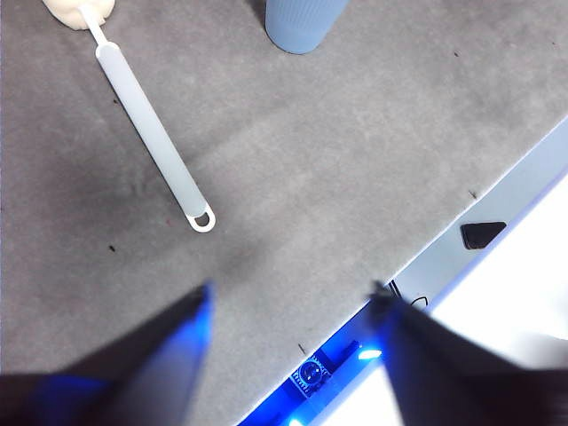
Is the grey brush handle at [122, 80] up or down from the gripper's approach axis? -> Up.
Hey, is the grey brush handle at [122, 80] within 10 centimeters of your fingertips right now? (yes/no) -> No.
